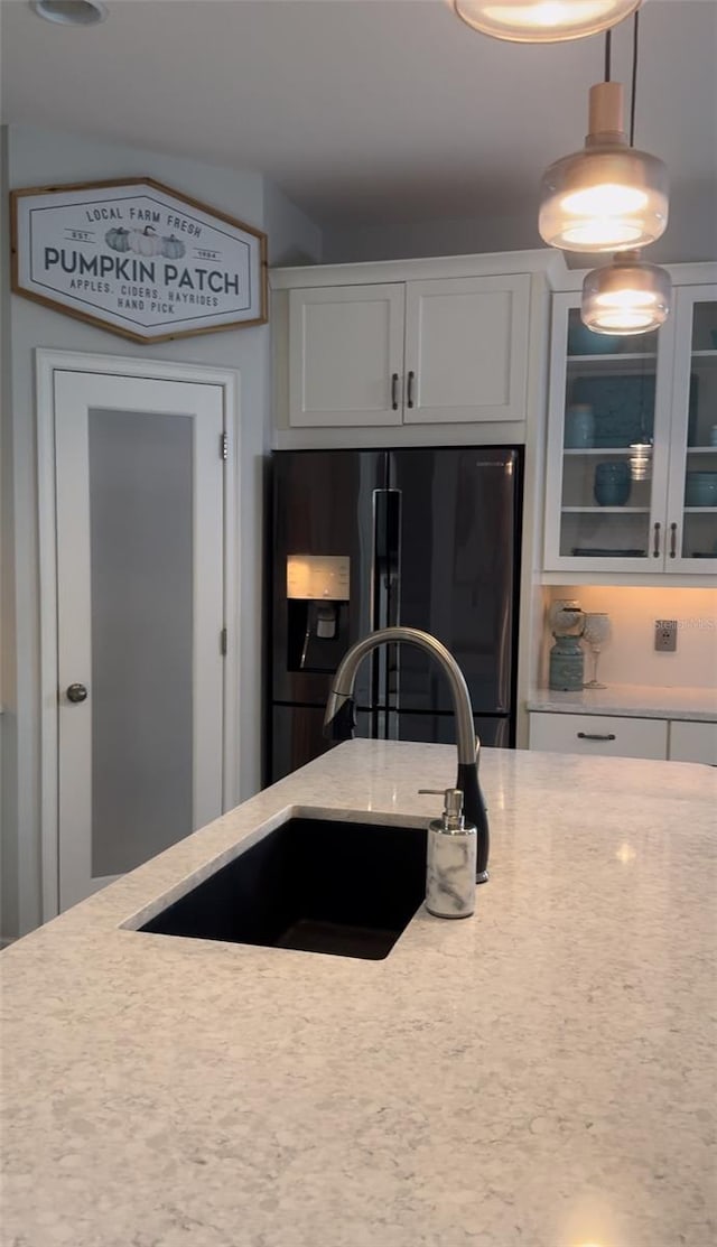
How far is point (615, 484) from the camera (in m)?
3.523
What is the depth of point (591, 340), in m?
3.518
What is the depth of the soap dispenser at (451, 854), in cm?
131.4
